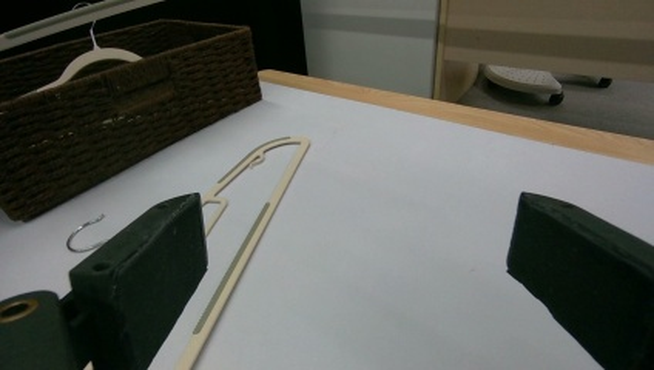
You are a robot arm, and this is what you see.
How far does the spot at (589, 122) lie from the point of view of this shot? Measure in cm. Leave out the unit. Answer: 148.2
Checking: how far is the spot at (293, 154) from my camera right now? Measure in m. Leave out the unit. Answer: 0.430
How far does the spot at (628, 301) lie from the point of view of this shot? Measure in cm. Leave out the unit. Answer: 6.3
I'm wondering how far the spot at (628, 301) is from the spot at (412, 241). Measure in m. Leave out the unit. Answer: 0.235
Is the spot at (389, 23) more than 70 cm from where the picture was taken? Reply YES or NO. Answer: YES
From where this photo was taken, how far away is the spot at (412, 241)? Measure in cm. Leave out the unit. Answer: 29.5
